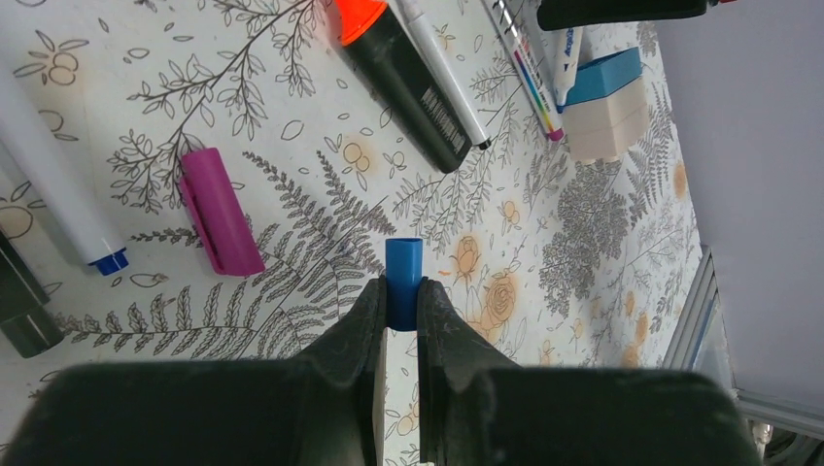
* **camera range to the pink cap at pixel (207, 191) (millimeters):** 127
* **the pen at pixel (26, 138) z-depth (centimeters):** 10
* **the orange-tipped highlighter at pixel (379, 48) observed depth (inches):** 6
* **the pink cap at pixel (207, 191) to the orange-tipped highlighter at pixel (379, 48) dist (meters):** 0.08
